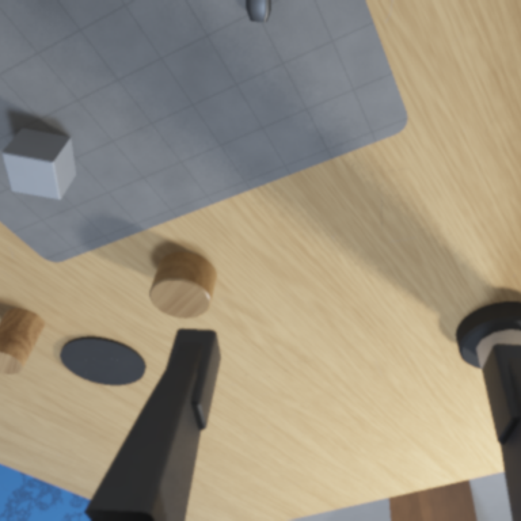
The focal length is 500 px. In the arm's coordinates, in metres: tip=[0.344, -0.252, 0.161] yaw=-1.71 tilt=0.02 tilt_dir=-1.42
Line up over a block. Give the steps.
Block: pixel (40, 163)
Spot straight below the gripper: (341, 37)
Error right in the image ≈ -0.196 m
Error up in the image ≈ -0.078 m
Image right, in the arm's axes = (cos(yaw), sin(yaw)) = (cos(-1.71), sin(-1.71)) = (-0.139, -0.990)
Image up, in the arm's axes = (-sin(yaw), cos(yaw)) = (0.990, -0.139)
Move = error right * image right + error up * image up = -0.196 * (-0.139, -0.990) + (-0.078) * (0.990, -0.139) = (-0.050, 0.205) m
Goal = tip + move = (0.344, -0.252) + (-0.050, 0.205) = (0.294, -0.047) m
Distance to move = sqrt((-0.050)^2 + 0.205^2) = 0.211 m
Lined up before moving (within 0.02 m)? 0.211 >= 0.02, so no
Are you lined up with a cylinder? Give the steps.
Cylinder: pixel (183, 285)
Spot straight below the gripper: (341, 37)
Error right in the image ≈ -0.118 m
Error up in the image ≈ -0.193 m
Image right, in the arm's axes = (cos(yaw), sin(yaw)) = (cos(-1.71), sin(-1.71)) = (-0.139, -0.990)
Image up, in the arm's axes = (-sin(yaw), cos(yaw)) = (0.990, -0.139)
Move = error right * image right + error up * image up = -0.118 * (-0.139, -0.990) + (-0.193) * (0.990, -0.139) = (-0.175, 0.144) m
Goal = tip + move = (0.344, -0.252) + (-0.175, 0.144) = (0.169, -0.108) m
Distance to move = sqrt((-0.175)^2 + 0.144^2) = 0.227 m
Lined up (within 0.02 m)? 0.227 >= 0.02, so no
